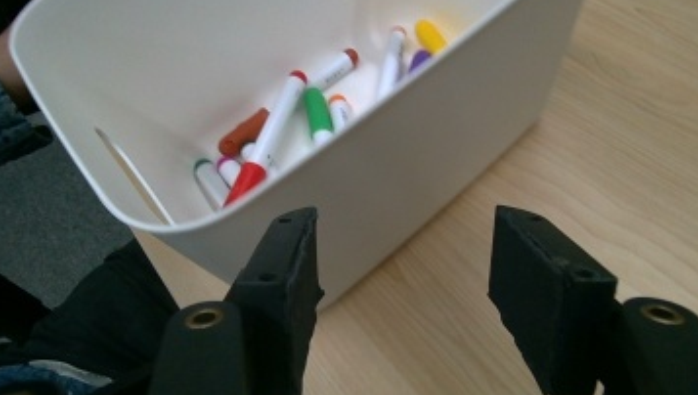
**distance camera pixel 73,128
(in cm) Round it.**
The camera is 18 centimeters from pixel 73,128.

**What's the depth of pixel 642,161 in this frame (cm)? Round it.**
Around 27 centimeters.

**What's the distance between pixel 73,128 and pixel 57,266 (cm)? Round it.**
Close to 106 centimeters.

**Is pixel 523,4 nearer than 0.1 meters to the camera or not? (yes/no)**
no

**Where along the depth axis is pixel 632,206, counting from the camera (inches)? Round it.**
Around 10 inches.

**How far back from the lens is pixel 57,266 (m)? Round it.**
Roughly 1.04 meters.

